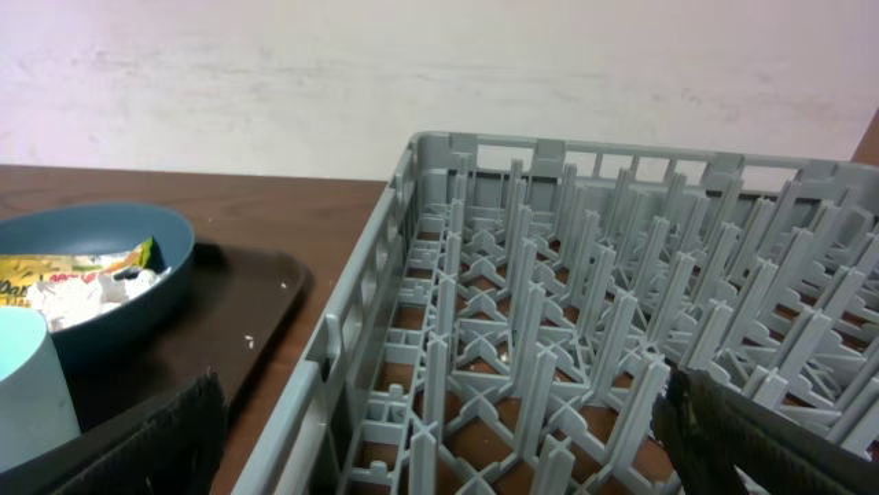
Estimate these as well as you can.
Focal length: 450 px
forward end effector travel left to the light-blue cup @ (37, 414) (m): 0.09
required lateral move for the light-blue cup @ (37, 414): left
